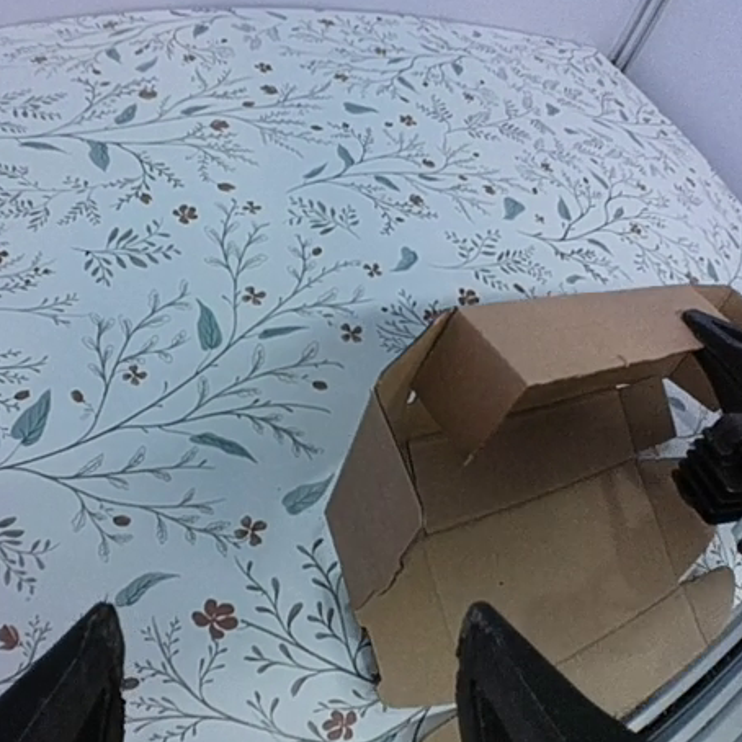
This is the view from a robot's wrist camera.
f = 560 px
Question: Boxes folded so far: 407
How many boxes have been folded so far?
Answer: So far, 407 boxes have been folded.

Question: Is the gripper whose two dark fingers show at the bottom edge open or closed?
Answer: The gripper is open.

Question: how much further does the gripper need to advance to be level with the paper box at pixel (x=541, y=507)
Answer: The paper box at pixel (x=541, y=507) is 5.7 inches ahead.

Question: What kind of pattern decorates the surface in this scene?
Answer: Leaves, branches and small flowers

Question: Identify whether the paper box at pixel (x=541, y=507) is left or right of the gripper in the image.
Answer: right

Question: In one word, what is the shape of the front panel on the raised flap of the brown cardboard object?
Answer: Rectangular

